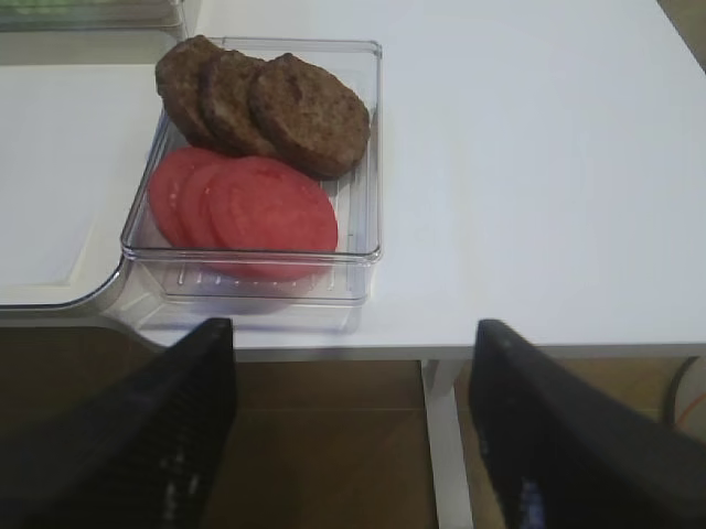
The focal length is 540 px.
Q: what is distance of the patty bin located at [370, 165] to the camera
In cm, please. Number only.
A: 37.6
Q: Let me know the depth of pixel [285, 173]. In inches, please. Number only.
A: 13.2
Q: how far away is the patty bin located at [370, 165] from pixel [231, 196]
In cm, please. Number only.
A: 11.3
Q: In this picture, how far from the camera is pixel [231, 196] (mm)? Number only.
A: 301
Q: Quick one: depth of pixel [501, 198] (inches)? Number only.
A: 14.3
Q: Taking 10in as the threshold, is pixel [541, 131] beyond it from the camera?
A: Yes.
